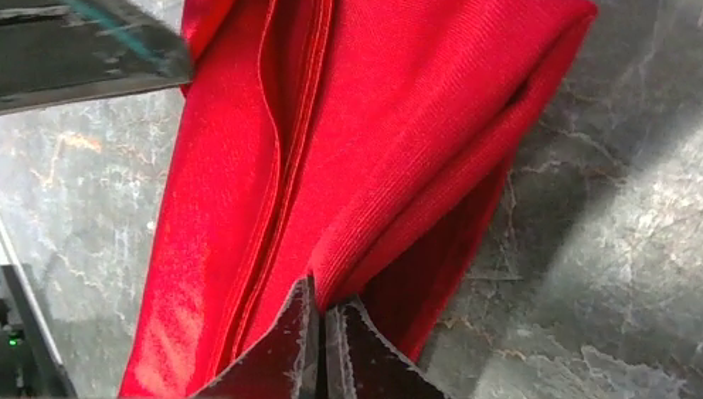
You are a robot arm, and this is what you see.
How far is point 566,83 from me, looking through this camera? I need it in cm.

That's 13.2 cm.

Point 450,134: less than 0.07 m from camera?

no

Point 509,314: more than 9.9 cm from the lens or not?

yes

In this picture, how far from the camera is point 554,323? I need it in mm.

About 134 mm from the camera.

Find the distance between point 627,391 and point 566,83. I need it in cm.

I'd say 6.4 cm.

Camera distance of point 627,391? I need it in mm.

122 mm from the camera.

